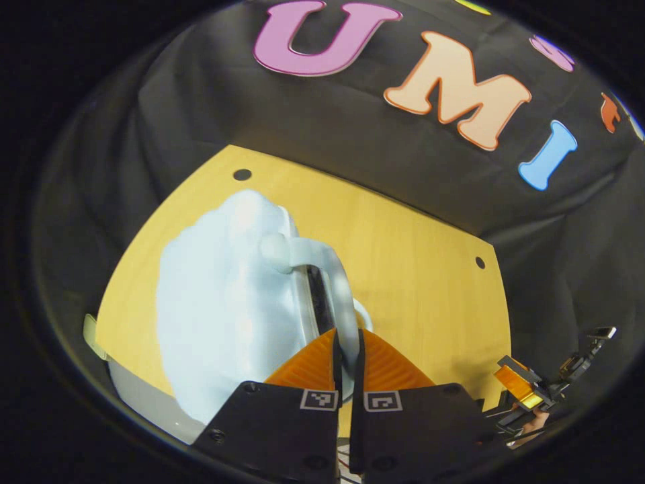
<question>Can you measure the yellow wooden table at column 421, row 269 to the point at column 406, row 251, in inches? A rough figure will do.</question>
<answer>3 in</answer>
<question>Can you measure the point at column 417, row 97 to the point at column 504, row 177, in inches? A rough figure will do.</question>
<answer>14 in</answer>
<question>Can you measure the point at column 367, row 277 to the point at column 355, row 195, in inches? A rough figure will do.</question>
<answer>12 in</answer>
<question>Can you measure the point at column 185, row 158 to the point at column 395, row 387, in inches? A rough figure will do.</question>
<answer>38 in</answer>
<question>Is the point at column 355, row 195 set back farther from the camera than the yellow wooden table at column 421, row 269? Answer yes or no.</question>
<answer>yes</answer>
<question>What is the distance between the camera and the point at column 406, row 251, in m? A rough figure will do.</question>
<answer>0.54 m</answer>
